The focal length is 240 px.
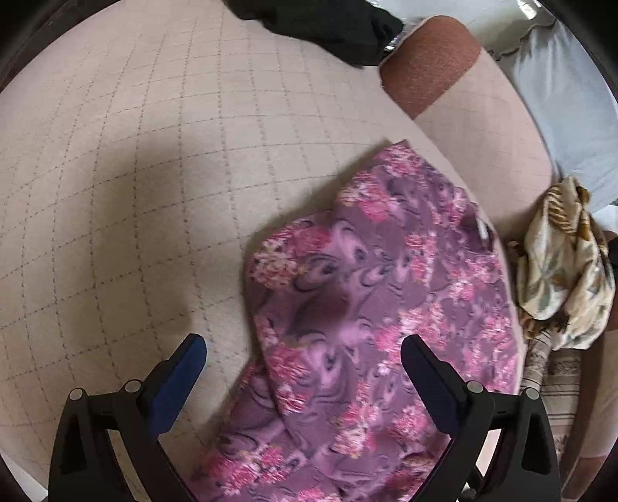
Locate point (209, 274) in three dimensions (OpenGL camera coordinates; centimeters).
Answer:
(-5.6, -0.6, -13.1)

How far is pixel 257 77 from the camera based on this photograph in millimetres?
171

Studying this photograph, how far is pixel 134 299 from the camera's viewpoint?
108mm

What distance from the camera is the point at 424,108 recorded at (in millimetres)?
290

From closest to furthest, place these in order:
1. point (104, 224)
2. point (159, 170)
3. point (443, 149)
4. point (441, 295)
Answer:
point (104, 224) → point (159, 170) → point (441, 295) → point (443, 149)

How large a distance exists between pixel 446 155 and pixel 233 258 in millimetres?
402

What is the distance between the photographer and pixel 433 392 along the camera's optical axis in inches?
2.82

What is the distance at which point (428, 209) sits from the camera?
21.2 centimetres

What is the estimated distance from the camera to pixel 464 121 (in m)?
0.275

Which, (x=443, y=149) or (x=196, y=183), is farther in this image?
(x=443, y=149)

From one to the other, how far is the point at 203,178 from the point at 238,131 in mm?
50

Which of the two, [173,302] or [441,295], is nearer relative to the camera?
[173,302]

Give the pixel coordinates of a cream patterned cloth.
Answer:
[559, 278]

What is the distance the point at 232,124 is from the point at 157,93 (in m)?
0.074

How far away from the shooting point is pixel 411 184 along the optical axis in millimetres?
206

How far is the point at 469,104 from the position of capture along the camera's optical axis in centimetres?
25.0

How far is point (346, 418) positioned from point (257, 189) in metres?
0.177

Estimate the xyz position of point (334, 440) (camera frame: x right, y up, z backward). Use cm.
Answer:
(2.2, -13.3, -14.4)

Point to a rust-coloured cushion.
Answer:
(425, 65)
